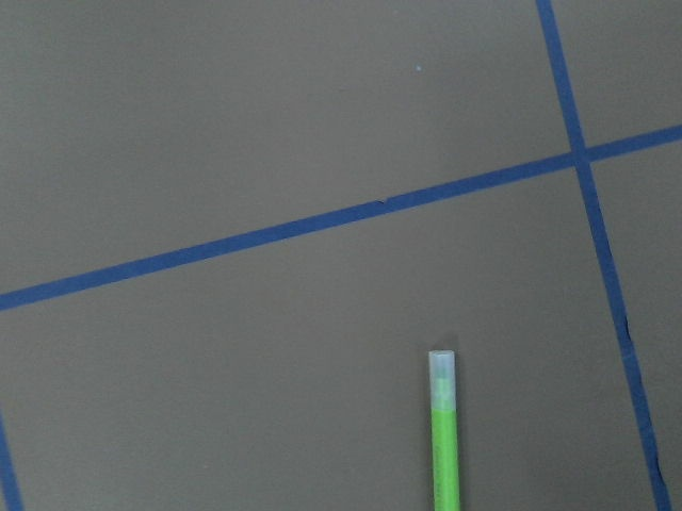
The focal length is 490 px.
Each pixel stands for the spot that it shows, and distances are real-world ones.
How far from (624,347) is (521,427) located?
0.288ft

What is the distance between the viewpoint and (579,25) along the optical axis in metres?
0.328

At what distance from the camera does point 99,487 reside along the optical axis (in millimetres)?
316

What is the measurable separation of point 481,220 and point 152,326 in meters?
0.223

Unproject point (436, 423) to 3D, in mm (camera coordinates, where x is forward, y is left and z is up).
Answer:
(318, -61, -106)

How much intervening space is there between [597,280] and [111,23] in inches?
14.08

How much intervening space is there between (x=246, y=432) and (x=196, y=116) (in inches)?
8.12

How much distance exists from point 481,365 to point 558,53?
213mm

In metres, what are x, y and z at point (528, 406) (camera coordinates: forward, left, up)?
(0.328, -0.124, -0.099)

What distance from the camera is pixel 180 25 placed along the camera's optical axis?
0.316m

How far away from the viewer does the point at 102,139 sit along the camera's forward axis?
314 millimetres

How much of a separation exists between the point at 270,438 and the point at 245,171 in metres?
0.173

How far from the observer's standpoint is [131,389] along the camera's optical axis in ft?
1.037

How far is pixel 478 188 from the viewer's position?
0.325 m

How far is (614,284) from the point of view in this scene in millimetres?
330

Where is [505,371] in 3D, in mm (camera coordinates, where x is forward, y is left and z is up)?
(327, -109, -75)

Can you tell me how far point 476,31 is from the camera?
0.325 meters

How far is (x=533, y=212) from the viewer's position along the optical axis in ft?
1.073
